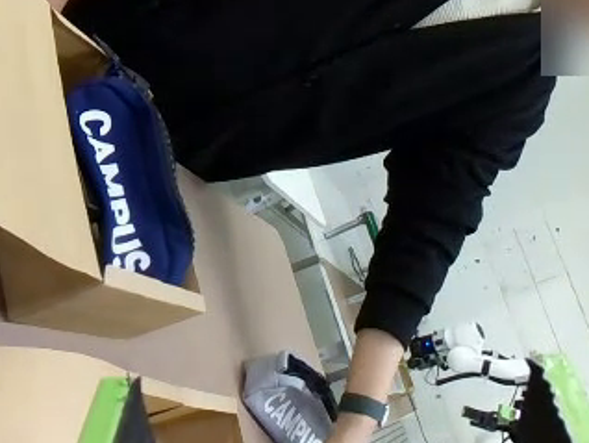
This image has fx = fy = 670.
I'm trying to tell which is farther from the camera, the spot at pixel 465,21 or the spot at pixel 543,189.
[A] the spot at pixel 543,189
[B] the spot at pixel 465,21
A
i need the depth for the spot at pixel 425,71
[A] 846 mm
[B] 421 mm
A
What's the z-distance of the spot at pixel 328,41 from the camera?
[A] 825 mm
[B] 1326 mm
A
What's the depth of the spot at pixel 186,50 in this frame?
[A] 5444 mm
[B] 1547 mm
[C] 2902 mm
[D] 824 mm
D
